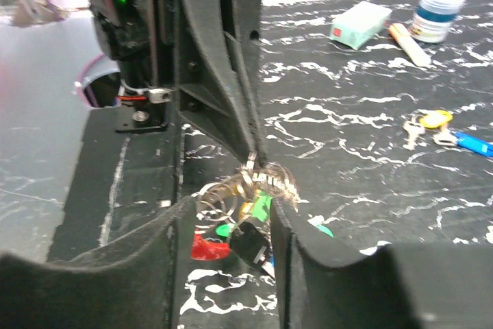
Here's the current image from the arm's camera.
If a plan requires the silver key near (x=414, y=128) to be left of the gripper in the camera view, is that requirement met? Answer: No.
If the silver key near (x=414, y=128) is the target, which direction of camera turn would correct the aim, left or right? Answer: Right.
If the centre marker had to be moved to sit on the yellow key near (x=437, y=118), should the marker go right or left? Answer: Right.
